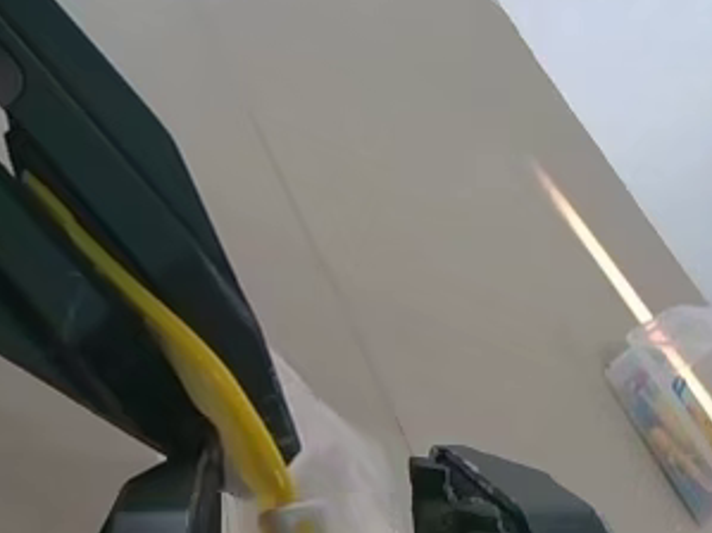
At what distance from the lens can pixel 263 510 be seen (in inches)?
4.08

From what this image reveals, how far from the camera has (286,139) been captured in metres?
0.422

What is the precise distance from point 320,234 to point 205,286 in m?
0.277

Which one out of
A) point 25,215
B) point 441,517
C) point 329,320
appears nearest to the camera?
point 441,517

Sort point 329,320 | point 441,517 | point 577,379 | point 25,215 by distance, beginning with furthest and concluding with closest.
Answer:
point 577,379, point 329,320, point 25,215, point 441,517

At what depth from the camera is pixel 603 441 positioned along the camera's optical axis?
0.450 meters

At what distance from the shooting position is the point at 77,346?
107mm

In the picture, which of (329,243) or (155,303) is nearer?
(155,303)

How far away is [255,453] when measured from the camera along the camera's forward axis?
108 millimetres

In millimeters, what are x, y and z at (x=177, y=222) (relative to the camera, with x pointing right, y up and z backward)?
(-22, 5, -113)

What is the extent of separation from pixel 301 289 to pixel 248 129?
8.8 cm

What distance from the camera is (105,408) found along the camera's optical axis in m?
0.112

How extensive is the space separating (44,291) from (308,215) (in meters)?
0.287

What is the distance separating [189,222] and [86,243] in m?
0.013

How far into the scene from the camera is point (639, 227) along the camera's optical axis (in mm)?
770

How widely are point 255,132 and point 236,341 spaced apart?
0.994 ft

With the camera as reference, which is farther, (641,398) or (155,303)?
(641,398)

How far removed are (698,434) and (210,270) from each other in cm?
41.1

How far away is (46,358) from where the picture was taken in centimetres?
11.0

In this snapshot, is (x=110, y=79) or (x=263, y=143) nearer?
(x=110, y=79)

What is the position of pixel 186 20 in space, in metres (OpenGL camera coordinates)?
(-0.077, 0.110, -0.430)

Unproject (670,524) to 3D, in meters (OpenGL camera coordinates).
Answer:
(0.143, -0.119, -0.440)

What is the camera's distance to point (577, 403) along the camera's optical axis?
1.502 feet
